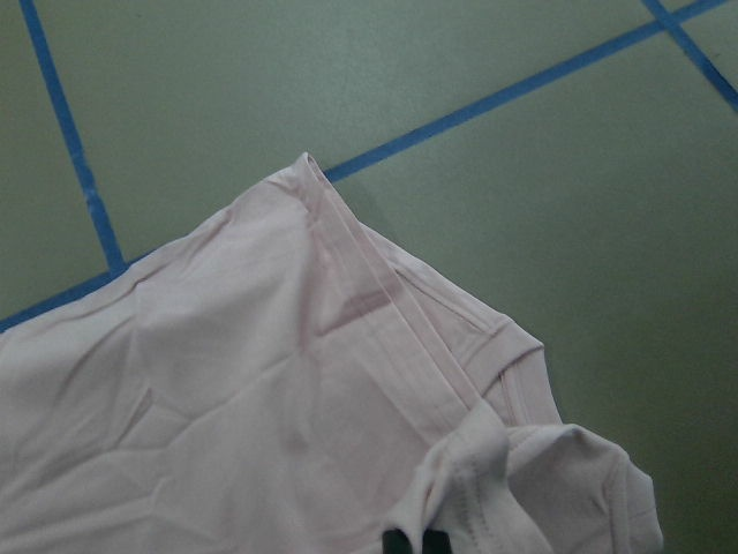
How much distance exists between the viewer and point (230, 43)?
0.378m

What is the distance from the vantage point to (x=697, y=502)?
26.4 cm

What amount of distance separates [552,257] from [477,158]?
0.256 feet

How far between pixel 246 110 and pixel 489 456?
0.268m

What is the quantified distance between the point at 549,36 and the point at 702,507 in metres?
0.298

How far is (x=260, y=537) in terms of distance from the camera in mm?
272

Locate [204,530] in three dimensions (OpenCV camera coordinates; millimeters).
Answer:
(-85, 131, 274)

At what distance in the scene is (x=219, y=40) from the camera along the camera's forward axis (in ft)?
1.244

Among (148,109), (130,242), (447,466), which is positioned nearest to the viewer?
(447,466)

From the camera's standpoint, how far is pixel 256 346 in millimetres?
304

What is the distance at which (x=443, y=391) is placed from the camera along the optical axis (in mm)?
289

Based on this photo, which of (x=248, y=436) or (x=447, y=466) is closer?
(x=447, y=466)

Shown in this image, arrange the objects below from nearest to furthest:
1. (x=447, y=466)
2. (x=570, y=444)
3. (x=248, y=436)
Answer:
(x=447, y=466), (x=570, y=444), (x=248, y=436)

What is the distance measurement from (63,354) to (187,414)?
84 mm

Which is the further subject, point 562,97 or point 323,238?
point 562,97

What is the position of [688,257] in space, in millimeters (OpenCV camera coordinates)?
(183, -10, 306)

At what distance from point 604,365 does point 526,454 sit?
7.8cm

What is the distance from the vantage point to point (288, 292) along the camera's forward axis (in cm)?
31.3

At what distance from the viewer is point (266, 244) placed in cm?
32.3

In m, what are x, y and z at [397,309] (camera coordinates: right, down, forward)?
(0.015, 0.020, 0.305)

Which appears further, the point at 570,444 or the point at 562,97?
the point at 562,97

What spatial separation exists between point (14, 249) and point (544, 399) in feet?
1.088

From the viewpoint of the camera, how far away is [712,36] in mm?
353
